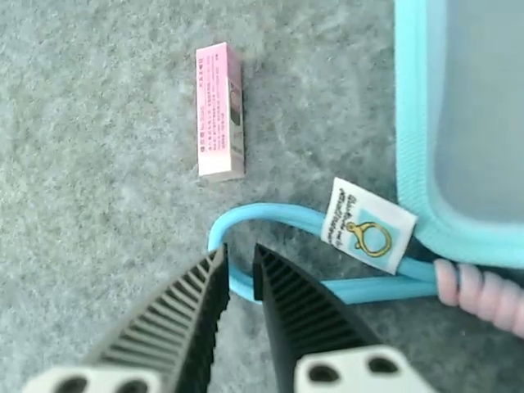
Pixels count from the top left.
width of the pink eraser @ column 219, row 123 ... 0.020 metres
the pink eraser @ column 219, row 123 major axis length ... 0.057 metres
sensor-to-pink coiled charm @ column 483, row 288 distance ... 0.110 metres
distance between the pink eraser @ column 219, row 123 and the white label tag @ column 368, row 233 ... 0.073 metres
